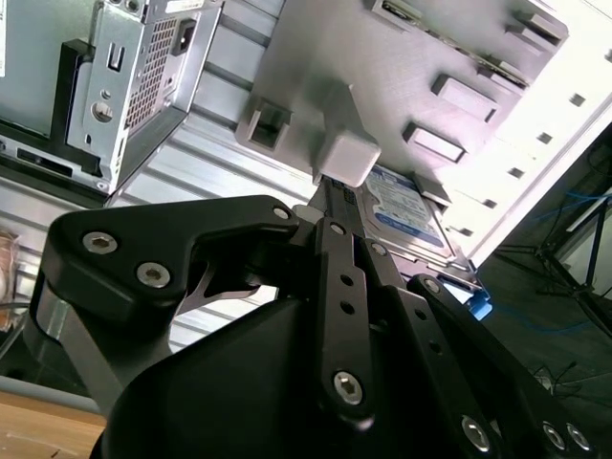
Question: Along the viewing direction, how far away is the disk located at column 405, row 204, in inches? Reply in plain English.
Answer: Its depth is about 12.0 inches.

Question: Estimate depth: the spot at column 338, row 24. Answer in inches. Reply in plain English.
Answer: Roughly 11.8 inches from the viewpoint.

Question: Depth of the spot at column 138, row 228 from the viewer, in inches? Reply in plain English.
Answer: I'd say 3.3 inches.

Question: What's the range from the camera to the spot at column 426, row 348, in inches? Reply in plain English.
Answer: The spot at column 426, row 348 sits about 3.3 inches away.

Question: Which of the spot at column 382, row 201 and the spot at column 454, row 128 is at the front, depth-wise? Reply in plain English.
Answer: The spot at column 382, row 201 is closer.

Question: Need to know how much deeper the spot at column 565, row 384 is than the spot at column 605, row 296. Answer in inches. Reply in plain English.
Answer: by 18.6 inches

